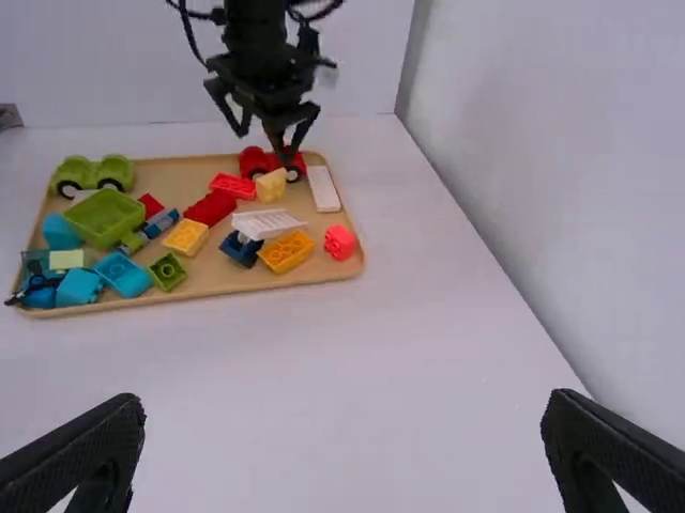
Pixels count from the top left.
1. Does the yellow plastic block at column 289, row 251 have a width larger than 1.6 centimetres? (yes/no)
yes
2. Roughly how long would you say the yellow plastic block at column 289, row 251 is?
~6.2 centimetres
